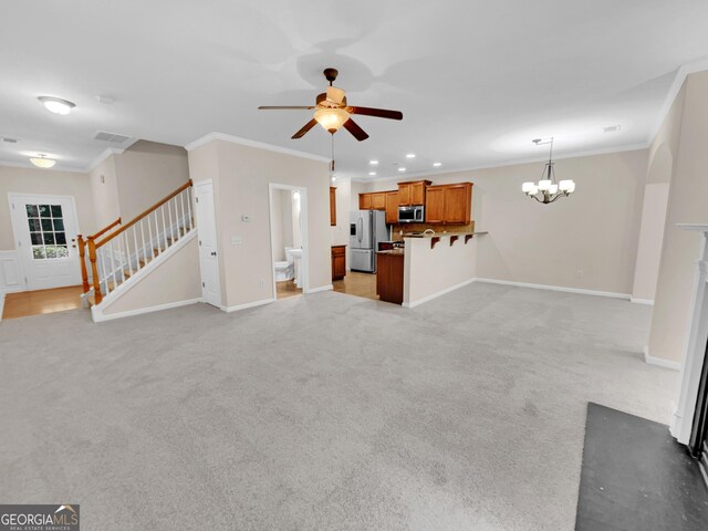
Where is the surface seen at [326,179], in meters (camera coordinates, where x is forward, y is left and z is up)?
(5.80, 0.54, 1.70)

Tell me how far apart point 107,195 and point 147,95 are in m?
3.81

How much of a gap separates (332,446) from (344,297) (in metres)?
3.70

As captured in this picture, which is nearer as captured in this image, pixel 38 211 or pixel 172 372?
pixel 172 372

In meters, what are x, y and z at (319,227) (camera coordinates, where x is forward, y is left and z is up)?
(5.76, 0.69, 0.75)

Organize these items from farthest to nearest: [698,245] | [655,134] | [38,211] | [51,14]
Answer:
[38,211], [655,134], [698,245], [51,14]

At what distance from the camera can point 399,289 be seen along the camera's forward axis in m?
4.94

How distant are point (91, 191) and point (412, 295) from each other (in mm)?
7671

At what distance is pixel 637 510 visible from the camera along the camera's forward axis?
1428 millimetres

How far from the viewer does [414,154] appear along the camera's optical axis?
5.50 m

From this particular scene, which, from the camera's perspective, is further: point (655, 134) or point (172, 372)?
point (655, 134)

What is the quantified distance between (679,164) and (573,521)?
3.06 meters

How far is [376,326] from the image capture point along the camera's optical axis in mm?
3912

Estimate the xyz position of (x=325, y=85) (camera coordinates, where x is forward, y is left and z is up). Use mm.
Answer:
(2799, 270, 1723)

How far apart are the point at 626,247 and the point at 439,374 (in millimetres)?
4959

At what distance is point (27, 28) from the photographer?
6.43 ft

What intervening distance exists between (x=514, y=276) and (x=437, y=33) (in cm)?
560

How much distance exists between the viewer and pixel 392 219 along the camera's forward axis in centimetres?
793

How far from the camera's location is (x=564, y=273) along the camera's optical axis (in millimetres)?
5812

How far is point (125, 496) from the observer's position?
1484 mm

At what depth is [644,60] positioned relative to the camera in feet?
7.89

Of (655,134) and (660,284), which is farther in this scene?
(655,134)

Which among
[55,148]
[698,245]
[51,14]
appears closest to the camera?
[51,14]
